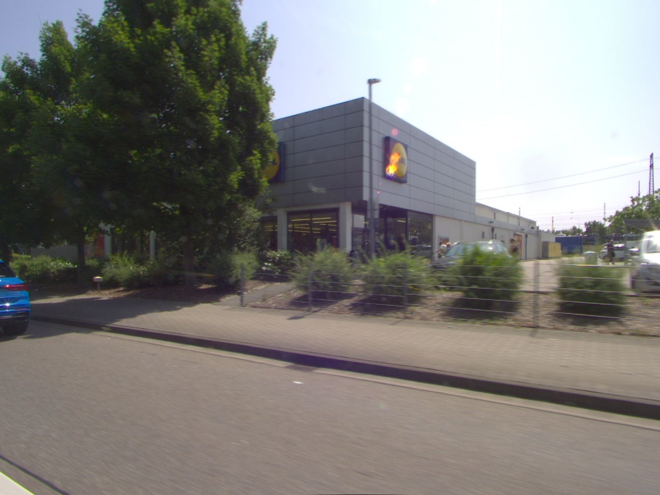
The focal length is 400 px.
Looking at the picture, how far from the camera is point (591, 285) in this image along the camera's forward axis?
6.99m

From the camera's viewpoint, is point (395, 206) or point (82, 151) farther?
point (395, 206)

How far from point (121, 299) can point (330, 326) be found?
8832 mm

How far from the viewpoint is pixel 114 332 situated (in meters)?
8.73

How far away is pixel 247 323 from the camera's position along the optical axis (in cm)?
866

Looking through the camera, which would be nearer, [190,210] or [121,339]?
[121,339]

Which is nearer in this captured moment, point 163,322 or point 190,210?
point 163,322

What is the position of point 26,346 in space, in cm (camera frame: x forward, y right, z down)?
(746, -532, 168)

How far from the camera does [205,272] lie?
13.7 metres

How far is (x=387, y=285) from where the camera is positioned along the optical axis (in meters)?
9.23

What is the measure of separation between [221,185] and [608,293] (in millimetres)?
10343

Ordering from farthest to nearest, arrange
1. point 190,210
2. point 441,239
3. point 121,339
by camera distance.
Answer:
point 441,239 → point 190,210 → point 121,339

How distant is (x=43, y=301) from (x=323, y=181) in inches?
536

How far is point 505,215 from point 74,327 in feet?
185

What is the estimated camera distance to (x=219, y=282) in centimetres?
1344

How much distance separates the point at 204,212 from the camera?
49.1ft

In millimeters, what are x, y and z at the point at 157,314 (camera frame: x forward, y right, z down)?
(10168, -4202, 1584)

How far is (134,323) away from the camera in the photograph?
9097mm

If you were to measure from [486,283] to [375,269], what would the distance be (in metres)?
2.52

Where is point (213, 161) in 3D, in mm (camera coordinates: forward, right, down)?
(12467, -3479, -2492)

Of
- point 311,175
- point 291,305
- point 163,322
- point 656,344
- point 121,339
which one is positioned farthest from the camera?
point 311,175

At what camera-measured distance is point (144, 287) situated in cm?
1613

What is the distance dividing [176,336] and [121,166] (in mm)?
6957
